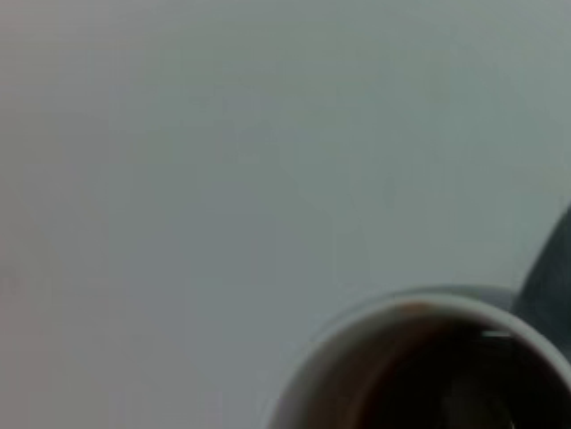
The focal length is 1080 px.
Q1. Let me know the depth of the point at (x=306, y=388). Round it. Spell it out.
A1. twenty-five centimetres

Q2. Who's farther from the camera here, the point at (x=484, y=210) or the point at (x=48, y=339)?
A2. the point at (x=48, y=339)

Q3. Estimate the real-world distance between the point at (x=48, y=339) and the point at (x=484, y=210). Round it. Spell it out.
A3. fifteen centimetres

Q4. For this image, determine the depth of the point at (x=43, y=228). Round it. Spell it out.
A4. thirty-eight centimetres

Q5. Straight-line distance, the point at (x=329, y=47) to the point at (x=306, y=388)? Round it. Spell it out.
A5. fourteen centimetres

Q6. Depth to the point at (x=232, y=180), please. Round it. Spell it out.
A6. thirty-five centimetres

